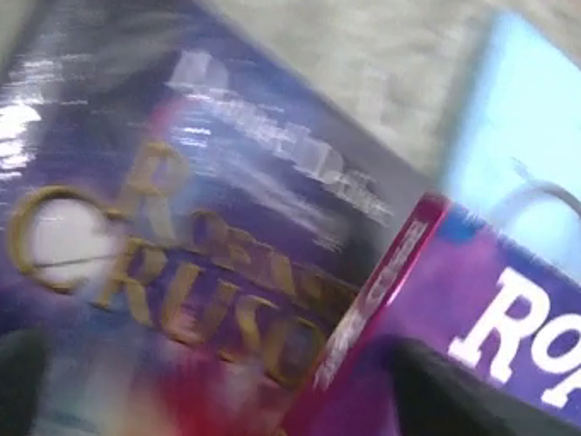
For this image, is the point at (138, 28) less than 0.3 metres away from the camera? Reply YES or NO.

YES

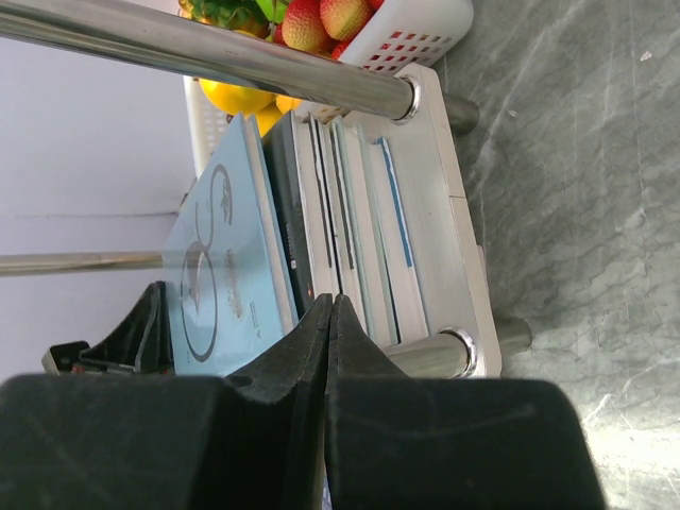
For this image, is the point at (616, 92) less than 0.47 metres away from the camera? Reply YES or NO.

YES

